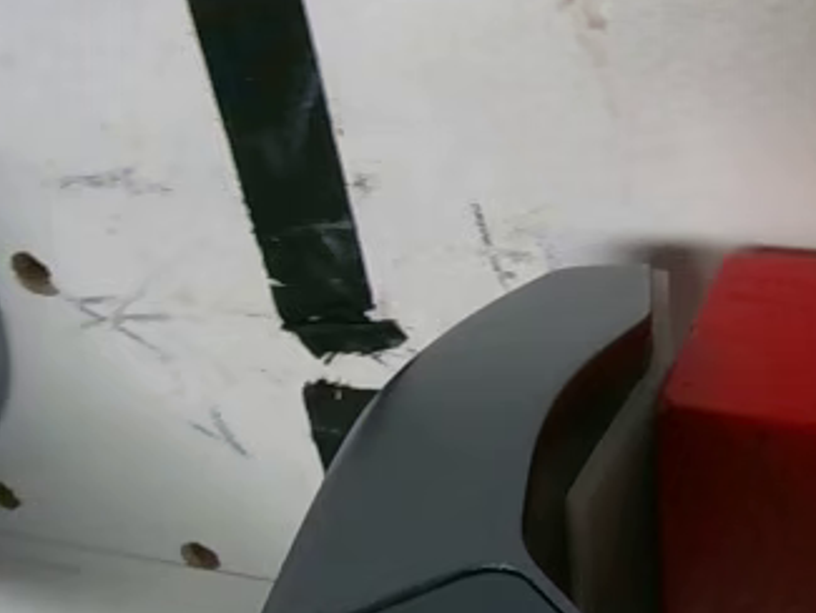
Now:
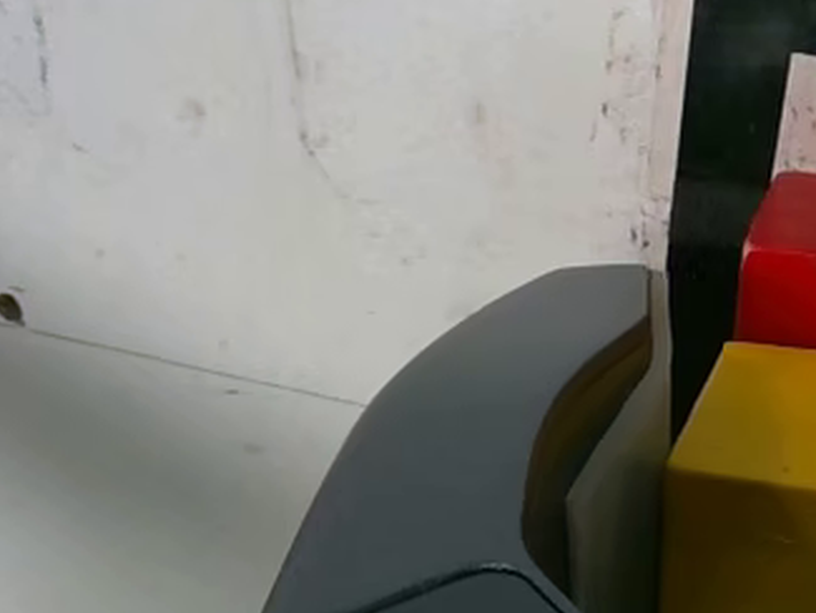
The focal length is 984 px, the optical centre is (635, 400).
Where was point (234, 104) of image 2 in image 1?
out of view
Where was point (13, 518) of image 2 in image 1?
out of view
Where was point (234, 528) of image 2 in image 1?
out of view
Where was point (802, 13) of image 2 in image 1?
out of view
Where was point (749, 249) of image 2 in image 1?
moved
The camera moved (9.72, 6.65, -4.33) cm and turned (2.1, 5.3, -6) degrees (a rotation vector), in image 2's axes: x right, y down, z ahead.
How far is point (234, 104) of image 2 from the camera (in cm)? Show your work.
Match in image 1: out of view, so can't triangulate
Estimated depth ≈ 19.9 cm
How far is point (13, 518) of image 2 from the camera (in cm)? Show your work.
Match in image 1: out of view, so can't triangulate
Estimated depth ≈ 28.1 cm
